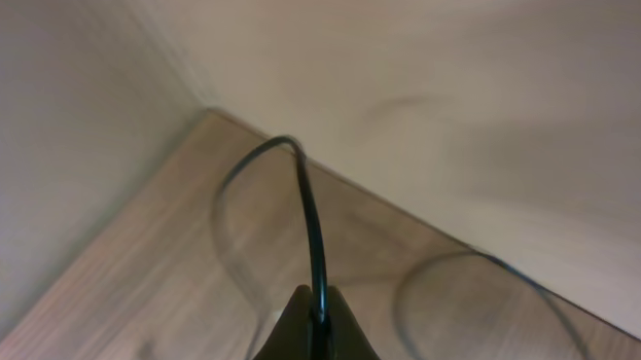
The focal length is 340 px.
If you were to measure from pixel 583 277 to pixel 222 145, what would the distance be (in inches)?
18.23

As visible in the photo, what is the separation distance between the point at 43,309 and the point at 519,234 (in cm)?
58.3

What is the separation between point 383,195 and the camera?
427mm

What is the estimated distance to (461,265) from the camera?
38.5 centimetres

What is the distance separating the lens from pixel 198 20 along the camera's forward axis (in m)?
0.337

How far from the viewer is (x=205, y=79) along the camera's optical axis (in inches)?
18.65

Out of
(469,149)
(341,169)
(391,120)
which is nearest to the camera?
(469,149)

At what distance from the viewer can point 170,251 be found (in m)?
0.450

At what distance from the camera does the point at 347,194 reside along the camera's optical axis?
1.461ft

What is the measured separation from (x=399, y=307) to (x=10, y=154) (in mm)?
461

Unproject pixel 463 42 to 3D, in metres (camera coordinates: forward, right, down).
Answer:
(0.176, 0.076, -0.073)

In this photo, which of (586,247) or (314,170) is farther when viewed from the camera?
(314,170)

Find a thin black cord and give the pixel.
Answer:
(314, 231)

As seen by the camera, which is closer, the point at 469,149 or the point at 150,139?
the point at 469,149

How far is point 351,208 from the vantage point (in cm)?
43.6

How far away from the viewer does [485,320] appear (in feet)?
1.174

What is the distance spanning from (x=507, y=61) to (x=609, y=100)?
0.048 m

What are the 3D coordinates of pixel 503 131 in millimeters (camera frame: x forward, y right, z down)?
(211, 116, -31)
